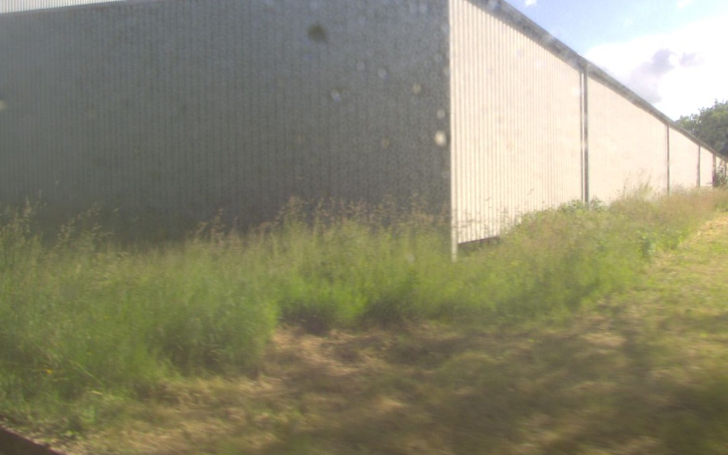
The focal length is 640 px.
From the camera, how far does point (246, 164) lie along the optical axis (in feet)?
37.1

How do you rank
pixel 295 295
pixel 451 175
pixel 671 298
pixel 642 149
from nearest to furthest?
pixel 295 295, pixel 671 298, pixel 451 175, pixel 642 149

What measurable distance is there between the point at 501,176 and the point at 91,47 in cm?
890

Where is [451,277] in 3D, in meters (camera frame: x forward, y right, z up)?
(7.21, 0.99, -0.54)

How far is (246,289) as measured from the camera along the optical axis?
5.76m

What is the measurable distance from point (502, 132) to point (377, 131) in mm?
2405

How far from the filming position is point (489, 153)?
10.4 metres

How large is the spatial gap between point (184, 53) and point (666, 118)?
22.0 meters

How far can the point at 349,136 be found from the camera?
400 inches

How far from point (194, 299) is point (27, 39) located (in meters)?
12.2

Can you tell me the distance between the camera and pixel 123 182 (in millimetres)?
13124

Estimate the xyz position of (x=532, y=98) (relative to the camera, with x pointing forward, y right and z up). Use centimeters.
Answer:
(1220, 328, 241)

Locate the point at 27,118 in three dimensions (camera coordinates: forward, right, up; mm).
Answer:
(14849, -7649, 2397)

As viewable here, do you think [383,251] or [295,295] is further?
[383,251]

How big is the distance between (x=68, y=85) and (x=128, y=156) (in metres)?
2.50

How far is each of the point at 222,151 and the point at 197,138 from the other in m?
0.63

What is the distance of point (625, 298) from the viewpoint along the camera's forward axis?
731cm

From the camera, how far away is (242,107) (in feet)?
37.0

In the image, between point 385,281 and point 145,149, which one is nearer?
point 385,281

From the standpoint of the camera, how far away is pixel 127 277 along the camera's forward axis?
20.1 ft

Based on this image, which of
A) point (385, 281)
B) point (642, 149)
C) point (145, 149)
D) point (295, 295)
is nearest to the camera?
point (295, 295)

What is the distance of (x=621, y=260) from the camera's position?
7.84 m

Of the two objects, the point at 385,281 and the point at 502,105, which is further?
the point at 502,105
